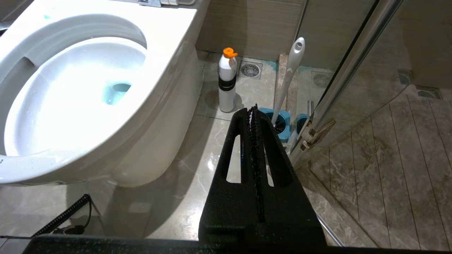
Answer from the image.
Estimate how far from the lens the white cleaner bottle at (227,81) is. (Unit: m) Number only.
0.711
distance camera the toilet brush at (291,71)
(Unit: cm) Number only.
47.6
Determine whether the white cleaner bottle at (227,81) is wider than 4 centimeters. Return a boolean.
true
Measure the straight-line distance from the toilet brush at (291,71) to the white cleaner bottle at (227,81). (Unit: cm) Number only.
27.0
